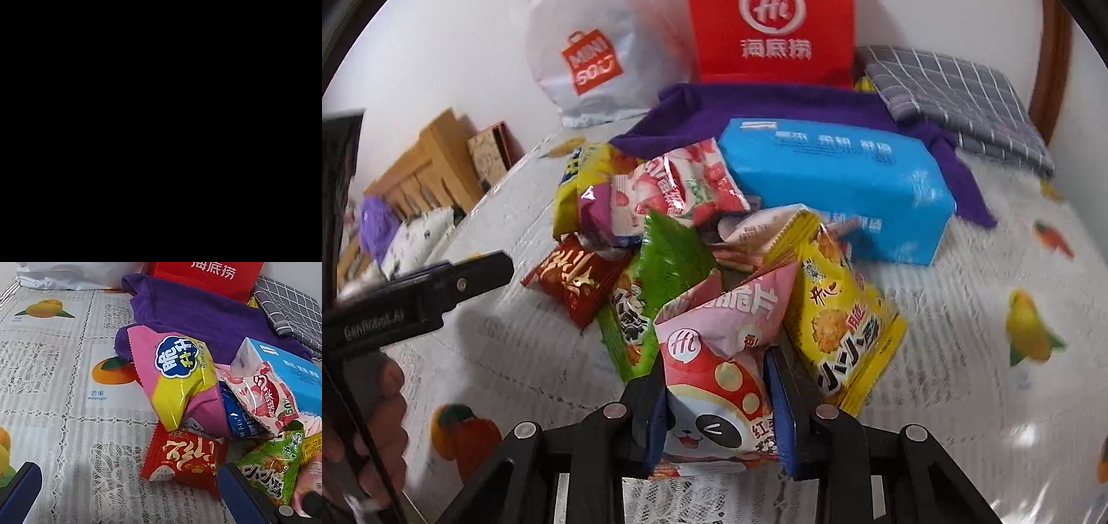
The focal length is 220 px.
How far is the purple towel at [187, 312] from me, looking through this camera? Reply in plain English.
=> The purple towel at [187, 312] sits 37.4 cm from the camera.
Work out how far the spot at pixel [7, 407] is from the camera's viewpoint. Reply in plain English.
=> The depth of the spot at pixel [7, 407] is 15.7 cm.
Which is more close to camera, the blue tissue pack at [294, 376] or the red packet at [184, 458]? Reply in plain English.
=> For the blue tissue pack at [294, 376] versus the red packet at [184, 458], closer to the camera is the red packet.
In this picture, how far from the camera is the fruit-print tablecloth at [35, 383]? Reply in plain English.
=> From the lens, the fruit-print tablecloth at [35, 383] is about 18.3 cm away.
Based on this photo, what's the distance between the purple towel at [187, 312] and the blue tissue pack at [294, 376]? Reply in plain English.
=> Straight-line distance, the purple towel at [187, 312] to the blue tissue pack at [294, 376]: 22.6 cm.
